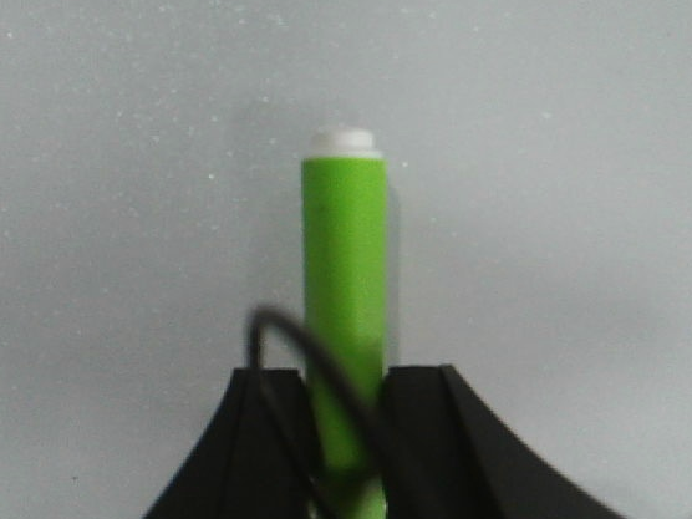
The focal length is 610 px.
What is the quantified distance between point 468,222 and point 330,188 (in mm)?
41

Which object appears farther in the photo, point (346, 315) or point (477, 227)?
point (477, 227)

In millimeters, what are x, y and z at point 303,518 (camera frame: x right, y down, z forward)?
(-6, 37, 87)

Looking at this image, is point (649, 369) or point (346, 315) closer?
point (346, 315)

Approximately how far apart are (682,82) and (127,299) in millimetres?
128

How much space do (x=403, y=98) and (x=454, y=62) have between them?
13 mm

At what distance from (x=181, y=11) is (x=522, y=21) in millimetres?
72

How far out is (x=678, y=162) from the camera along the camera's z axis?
0.132 meters

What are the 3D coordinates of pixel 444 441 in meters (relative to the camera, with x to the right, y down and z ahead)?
(0.015, 0.028, 0.096)

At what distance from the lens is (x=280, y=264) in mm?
137

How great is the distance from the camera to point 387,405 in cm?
10.8

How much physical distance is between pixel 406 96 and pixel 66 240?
81mm

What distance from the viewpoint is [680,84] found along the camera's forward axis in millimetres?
130

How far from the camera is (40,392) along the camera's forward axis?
0.461 ft

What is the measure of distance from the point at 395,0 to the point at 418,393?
0.081 meters

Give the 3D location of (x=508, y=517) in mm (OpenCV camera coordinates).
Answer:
(19, 31, 74)

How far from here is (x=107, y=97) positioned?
0.132m

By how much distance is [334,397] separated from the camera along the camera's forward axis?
0.112m

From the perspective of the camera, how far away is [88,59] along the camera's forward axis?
0.432 ft

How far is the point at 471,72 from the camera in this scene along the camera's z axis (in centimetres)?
13.1

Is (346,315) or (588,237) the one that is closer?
(346,315)
